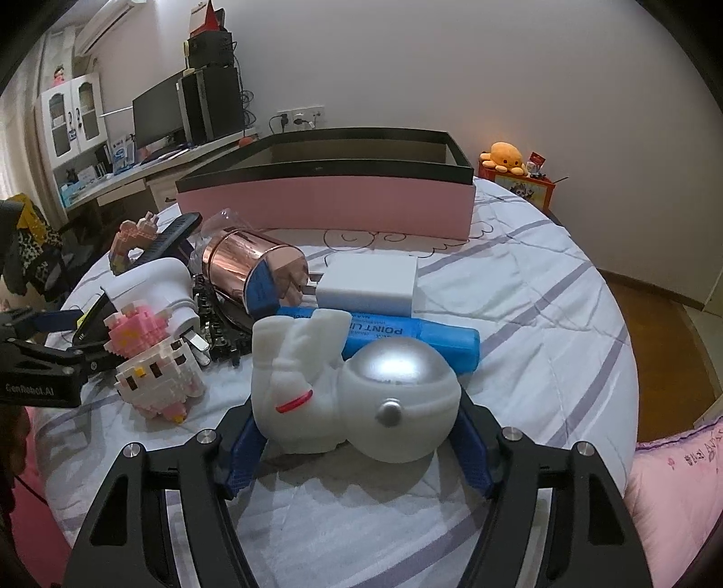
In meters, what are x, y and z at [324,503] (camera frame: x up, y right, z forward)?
(-0.066, -0.011, 0.078)

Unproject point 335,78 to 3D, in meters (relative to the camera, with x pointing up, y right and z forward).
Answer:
(1.029, -0.091, 0.926)

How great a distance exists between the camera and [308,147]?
373mm

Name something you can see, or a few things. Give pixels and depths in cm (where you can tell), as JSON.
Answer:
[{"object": "open pink box", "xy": [326, 199], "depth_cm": 20.4}, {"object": "white charger", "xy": [368, 285], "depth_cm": 13.4}, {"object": "blue highlighter", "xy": [409, 331]}]

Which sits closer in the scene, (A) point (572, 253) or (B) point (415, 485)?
(B) point (415, 485)

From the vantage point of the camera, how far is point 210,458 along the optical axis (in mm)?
65

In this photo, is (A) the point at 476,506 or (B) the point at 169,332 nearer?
(A) the point at 476,506

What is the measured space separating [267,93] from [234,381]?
4.752 feet

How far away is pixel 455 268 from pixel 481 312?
0.139 feet

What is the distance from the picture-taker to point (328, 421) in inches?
3.17

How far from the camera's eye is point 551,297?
0.147 m

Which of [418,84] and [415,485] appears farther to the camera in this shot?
[418,84]

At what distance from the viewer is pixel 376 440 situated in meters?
0.076

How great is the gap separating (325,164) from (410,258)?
0.102 meters

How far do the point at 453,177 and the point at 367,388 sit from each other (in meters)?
0.162

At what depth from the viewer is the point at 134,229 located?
0.538 feet

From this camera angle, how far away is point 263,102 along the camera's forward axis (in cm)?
104.0

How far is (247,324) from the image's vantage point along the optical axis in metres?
0.134
